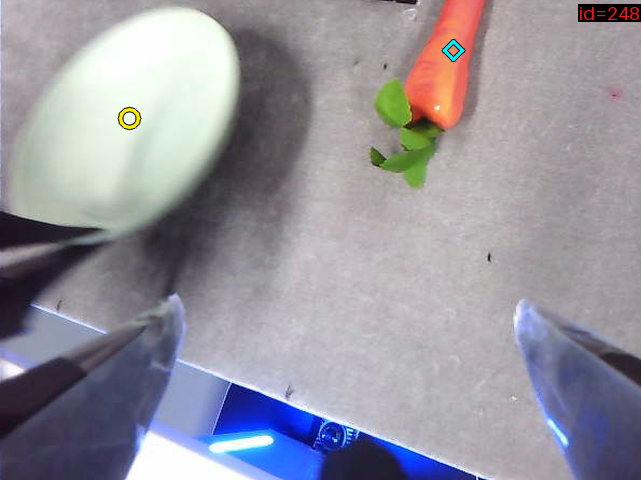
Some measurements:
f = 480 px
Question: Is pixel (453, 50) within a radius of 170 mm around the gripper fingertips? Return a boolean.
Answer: False

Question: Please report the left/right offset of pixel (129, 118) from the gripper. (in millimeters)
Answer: Left: 184 mm.

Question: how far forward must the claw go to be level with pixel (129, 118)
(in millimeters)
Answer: 293 mm.

